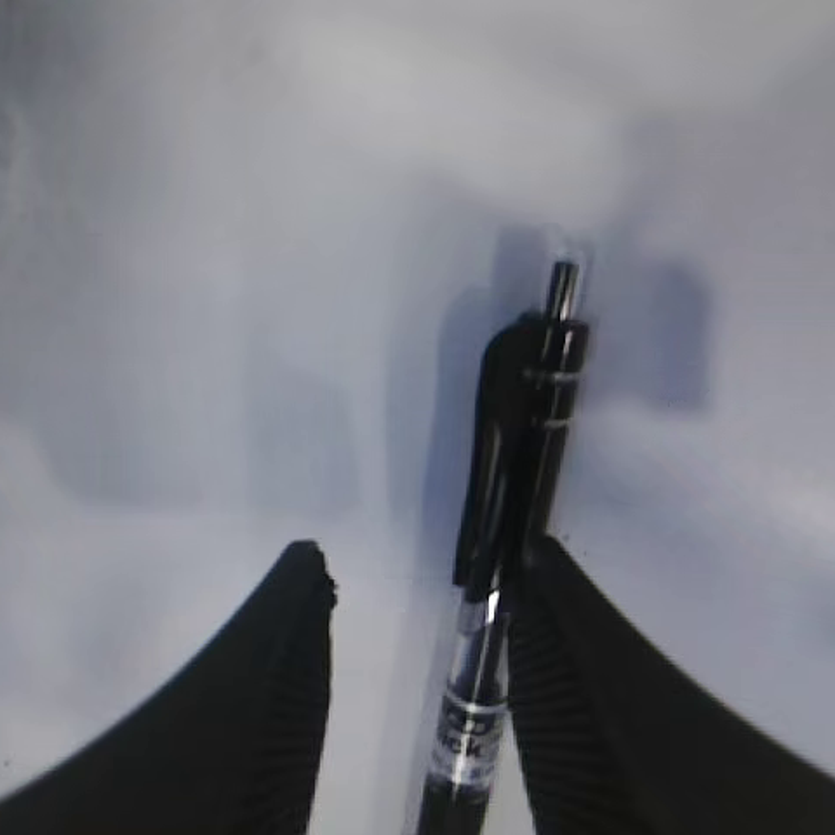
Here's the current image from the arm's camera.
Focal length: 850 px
Tell me which way, left or right, the TCP should go for the black pen located at 533,360.
=> right
In the eye-in-hand camera, how far vertically is the black pen located at 533,360 from the gripper's approach line in inches? Leave out the unit. Positive means down.
=> -0.8
